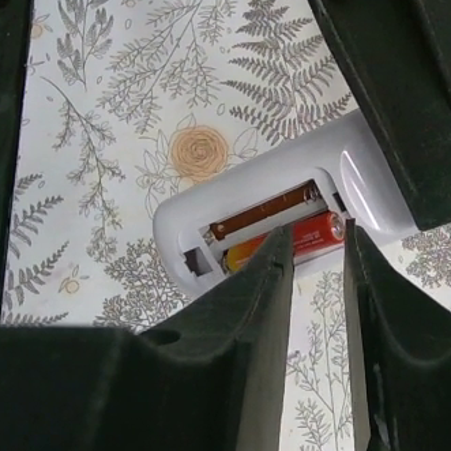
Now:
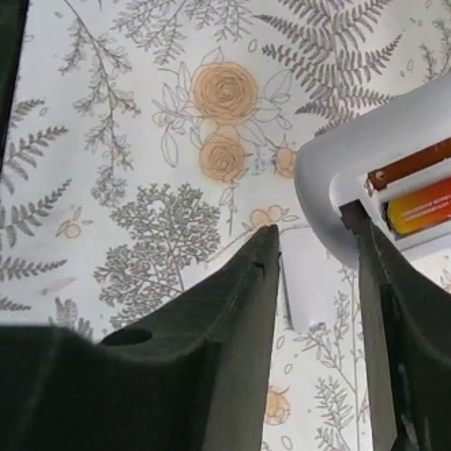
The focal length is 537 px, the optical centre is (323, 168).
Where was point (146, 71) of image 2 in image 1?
[128, 141]
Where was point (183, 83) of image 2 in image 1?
[161, 148]
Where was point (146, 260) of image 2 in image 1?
[138, 307]
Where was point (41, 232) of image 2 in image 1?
[45, 290]
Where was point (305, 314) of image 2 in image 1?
hidden
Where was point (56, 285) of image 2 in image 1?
hidden
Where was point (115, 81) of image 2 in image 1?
[101, 152]
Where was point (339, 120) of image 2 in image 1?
hidden
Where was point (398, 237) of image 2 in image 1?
moved
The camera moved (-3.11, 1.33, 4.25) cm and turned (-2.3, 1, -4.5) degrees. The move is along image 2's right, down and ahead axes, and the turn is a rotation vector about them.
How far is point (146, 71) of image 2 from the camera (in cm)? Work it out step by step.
In image 1: (128, 141)
Lens distortion: small
Without the rotation = (128, 141) rotated by (2.3, -1, 4.5) degrees = (120, 103)
Parallax in y = 103 - 71 = 32 px
Pixels from centre = 103 - 168 = -65 px
Depth = (focal length * move down - pixels from centre * move ahead) / parallax = (537 * 1.33 - (-65) * 4.25) / 32 = (714.21 - (-276.25)) / 32 = 990.46 / 32 = 31.0 cm
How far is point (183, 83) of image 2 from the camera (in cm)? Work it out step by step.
In image 1: (161, 148)
Lens distortion: small
Without the rotation = (161, 148) rotated by (2.3, -1, 4.5) degrees = (153, 113)
Parallax in x = 153 - 183 = -30 px
Pixels from centre = 153 - 323 = -170 px
Depth = (focal length * move right - pixels from centre * move ahead) / parallax = (537 * (-3.11) - (-170) * 4.25) / (-30) = (-1670.07 - (-722.5)) / (-30) = -947.57 / (-30) = 31.6 cm
